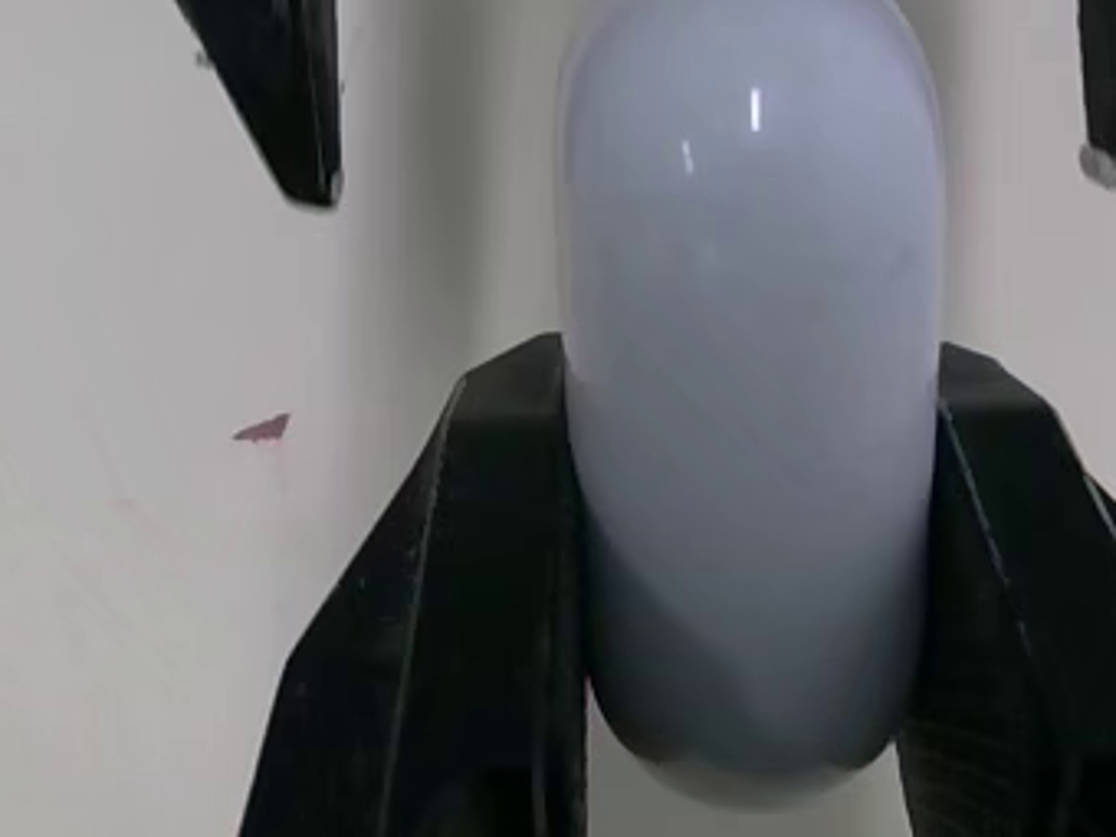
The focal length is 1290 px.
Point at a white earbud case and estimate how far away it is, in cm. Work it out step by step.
Position in the image: (746, 205)
Opposite edges: (566, 364), (937, 364)
Apparent span = 937 - 566 = 371 px
Actual span ≈ 2.0 cm
Distance = focal length × actual span / apparent span = 1290 × 2.0 / 371 = 7.0 cm
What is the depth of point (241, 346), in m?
0.161
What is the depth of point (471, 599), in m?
0.064
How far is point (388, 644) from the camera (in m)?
0.063
